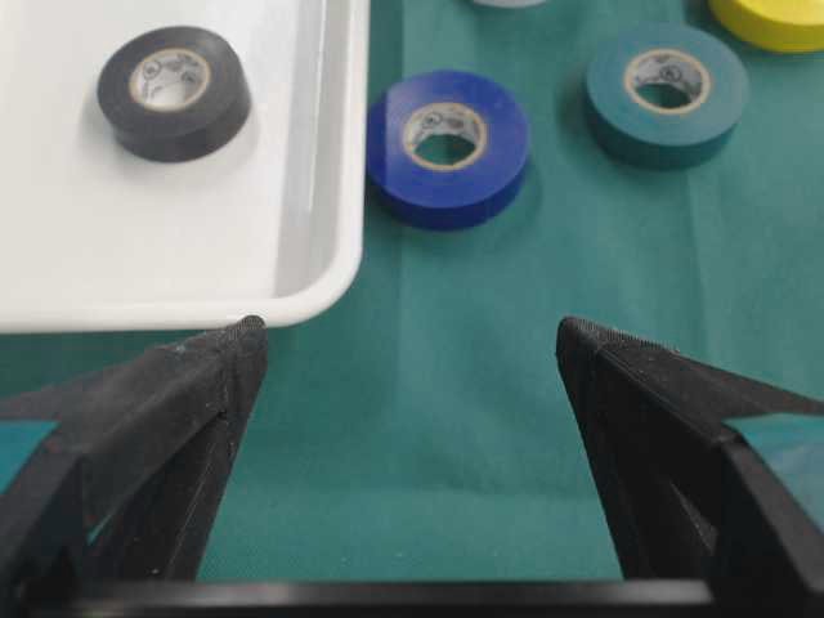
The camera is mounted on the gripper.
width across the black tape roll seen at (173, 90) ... 2.5 in.
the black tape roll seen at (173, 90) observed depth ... 15.5 in.
